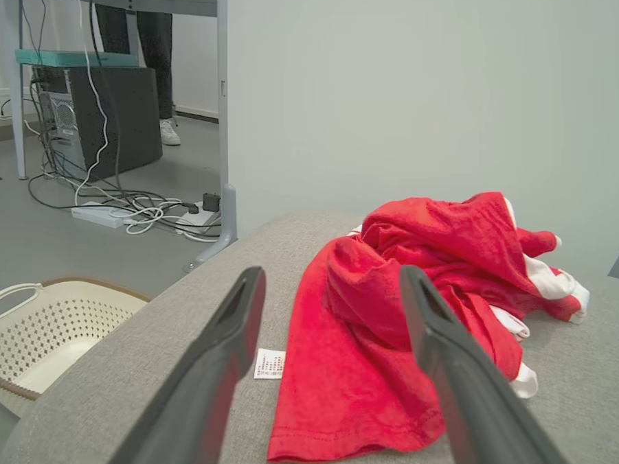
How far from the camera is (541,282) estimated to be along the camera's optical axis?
24.7cm

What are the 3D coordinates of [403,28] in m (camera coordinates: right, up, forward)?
(0.176, 0.383, 0.620)

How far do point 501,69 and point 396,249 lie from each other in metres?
0.515

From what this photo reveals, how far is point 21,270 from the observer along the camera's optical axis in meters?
1.020

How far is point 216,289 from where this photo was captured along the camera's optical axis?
0.338 meters

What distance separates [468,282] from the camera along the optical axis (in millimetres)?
267

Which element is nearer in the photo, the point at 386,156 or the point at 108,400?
the point at 108,400

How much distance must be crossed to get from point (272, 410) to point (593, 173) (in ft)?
2.356

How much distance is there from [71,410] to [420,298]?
0.238 m

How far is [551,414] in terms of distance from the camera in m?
0.218

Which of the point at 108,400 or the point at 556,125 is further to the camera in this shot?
the point at 556,125

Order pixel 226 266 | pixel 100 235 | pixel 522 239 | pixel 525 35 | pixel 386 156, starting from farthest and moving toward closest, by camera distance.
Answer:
pixel 100 235
pixel 386 156
pixel 525 35
pixel 226 266
pixel 522 239

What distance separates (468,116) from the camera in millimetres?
643

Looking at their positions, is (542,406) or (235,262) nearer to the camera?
(542,406)

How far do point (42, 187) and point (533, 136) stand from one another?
1739 millimetres

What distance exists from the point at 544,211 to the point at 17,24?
1695mm

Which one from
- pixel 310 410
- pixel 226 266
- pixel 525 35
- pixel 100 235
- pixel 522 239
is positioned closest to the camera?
pixel 310 410

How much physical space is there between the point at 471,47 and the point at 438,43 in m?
0.060

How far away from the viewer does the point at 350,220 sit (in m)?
0.517

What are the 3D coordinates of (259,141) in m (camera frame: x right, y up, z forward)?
(-0.122, 0.222, 0.849)

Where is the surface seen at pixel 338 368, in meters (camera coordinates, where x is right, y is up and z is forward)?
(0.020, -0.094, 0.236)

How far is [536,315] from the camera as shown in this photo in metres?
0.312

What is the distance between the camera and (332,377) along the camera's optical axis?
231 mm
